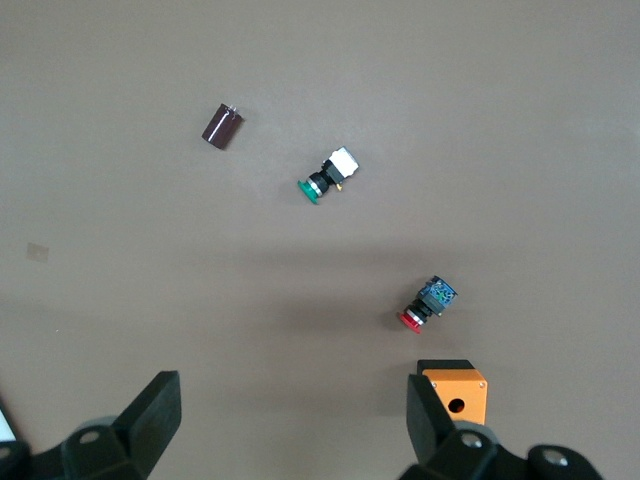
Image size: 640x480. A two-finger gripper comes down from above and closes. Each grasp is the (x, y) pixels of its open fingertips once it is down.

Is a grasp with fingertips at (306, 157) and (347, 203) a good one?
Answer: Yes

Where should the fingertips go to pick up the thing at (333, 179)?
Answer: [[316, 159], [344, 194]]

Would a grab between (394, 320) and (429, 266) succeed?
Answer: No

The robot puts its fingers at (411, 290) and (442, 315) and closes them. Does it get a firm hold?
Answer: Yes

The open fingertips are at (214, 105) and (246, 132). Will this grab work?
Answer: Yes

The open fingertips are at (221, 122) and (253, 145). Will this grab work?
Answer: No

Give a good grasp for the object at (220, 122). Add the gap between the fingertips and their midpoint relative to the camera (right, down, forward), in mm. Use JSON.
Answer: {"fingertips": [[207, 117], [240, 139]], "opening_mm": 51, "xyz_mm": [-130, -149, 509]}

